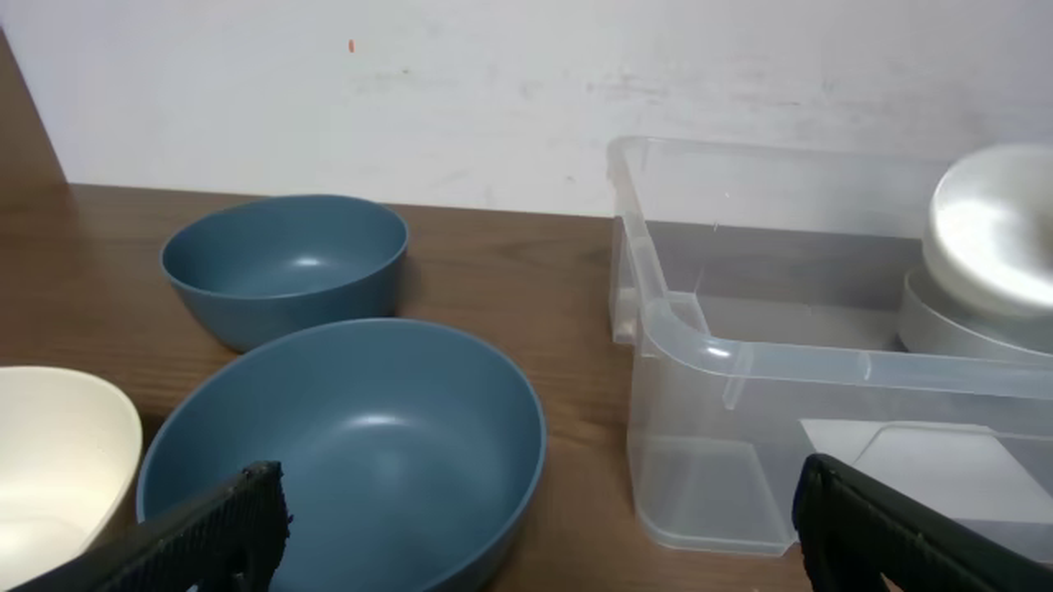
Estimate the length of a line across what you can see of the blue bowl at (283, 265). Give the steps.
Actual span ≈ 15.5 cm
Edge pixels: (179, 294), (407, 235)
Apparent span = √((407 − 179)² + (294 − 235)²) = 236 px
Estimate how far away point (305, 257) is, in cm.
47.0
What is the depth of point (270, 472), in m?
0.09
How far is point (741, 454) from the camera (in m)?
0.22
